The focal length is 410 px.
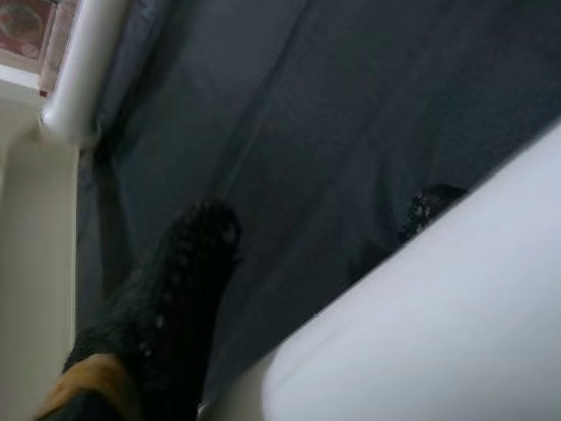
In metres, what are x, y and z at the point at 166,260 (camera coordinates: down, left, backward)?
(0.008, 0.018, -0.068)

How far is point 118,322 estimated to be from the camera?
0.200ft

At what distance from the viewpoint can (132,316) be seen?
0.06 metres

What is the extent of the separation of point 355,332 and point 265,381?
0.02 metres

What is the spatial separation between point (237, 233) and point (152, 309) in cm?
3.0

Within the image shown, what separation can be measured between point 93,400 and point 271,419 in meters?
0.03

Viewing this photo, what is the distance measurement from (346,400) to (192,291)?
30 millimetres

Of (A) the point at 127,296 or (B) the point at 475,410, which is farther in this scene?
(A) the point at 127,296

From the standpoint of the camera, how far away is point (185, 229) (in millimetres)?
78

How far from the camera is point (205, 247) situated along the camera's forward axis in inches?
2.79

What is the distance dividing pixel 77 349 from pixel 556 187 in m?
0.06

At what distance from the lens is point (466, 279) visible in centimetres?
4.3

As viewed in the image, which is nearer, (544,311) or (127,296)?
(544,311)

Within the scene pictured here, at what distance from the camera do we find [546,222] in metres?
0.04

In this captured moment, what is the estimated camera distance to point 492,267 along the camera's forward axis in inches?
1.63

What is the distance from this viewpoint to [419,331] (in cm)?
4.5

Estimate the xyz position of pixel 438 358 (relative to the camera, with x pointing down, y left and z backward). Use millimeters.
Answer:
(16, -17, -43)

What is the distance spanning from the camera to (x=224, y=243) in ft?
0.25

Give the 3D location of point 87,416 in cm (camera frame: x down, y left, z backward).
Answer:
(2.5, 2.4, -5.2)
